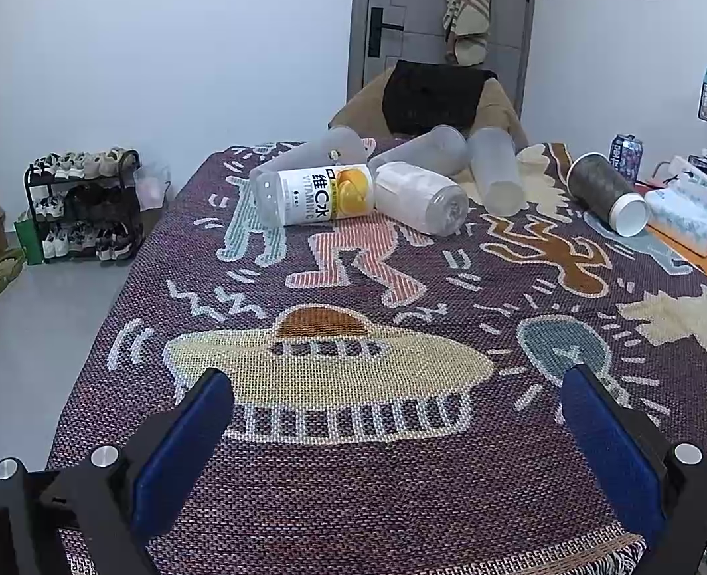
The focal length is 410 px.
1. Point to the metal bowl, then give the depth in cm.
Metal bowl not visible
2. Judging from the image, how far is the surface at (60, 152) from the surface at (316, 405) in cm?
218.4 cm
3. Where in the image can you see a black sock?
Not in this picture
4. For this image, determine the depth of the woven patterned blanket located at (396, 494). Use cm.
19.5 cm
